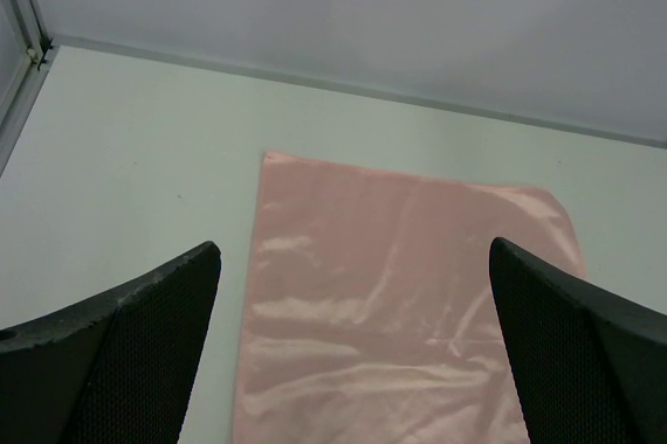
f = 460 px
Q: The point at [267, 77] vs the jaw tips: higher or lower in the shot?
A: higher
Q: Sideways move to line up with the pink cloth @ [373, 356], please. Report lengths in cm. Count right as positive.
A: +2.4
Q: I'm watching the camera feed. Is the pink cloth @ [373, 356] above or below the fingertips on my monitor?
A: below
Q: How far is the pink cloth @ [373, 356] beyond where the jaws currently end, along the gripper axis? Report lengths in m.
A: 0.102
